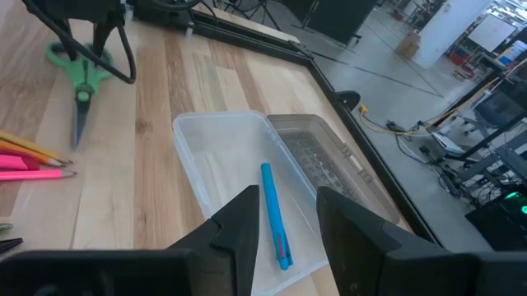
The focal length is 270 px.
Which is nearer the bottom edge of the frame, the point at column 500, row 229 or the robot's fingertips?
The point at column 500, row 229 is closer to the bottom edge than the robot's fingertips.
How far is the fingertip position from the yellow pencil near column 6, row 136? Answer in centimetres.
Around 26.5 cm, I'd say.
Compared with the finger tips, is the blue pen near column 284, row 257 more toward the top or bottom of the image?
The blue pen near column 284, row 257 is nearer the bottom of the image than the finger tips.
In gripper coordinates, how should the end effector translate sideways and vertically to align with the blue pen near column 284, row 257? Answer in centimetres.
Move 0.9 cm right and 13.9 cm down.
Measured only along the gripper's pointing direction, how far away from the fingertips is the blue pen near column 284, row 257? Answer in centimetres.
About 11.7 cm.
